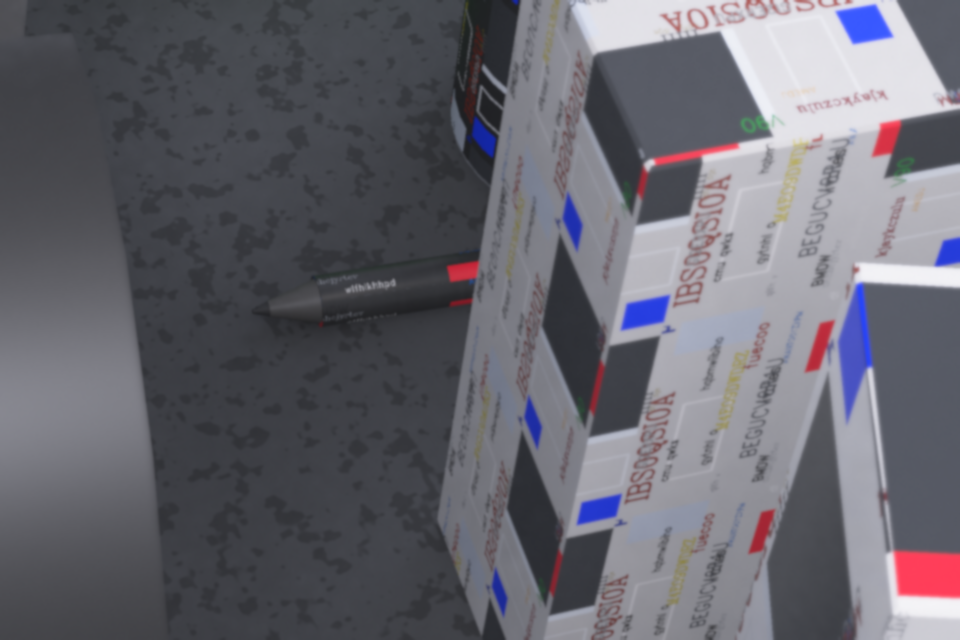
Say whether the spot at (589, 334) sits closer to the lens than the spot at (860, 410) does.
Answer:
No
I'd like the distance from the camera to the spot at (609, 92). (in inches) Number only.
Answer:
21.0
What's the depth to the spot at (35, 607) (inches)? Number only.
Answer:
11.7
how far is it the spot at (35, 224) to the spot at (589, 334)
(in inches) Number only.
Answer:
10.9
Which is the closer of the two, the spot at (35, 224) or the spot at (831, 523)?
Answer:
spot at (35, 224)
